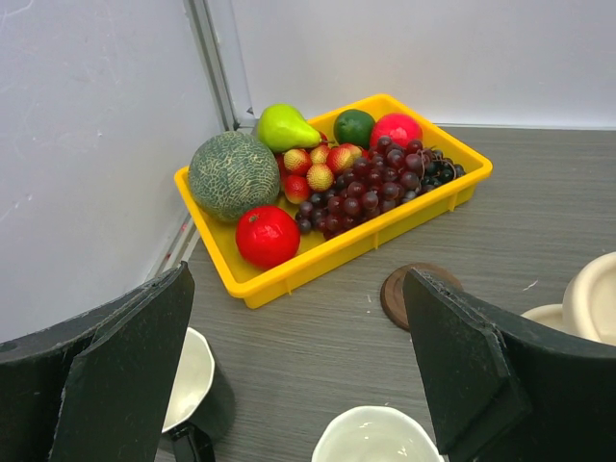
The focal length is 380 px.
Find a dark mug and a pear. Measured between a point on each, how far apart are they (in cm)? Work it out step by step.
Dark mug: pixel (199, 416), depth ~ 28.1 cm
Pear: pixel (283, 129), depth ~ 50.2 cm
Difference in the image plane ~ 27.9 cm
Depth difference = 50.2 - 28.1 = 22.1 cm
Distance = sqrt(difference in the image plane**2 + depth difference**2) = sqrt(27.9**2 + 22.1**2) = 35.6 cm
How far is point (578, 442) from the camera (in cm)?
6.1
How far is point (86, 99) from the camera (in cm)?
40.9
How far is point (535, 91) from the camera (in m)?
0.615
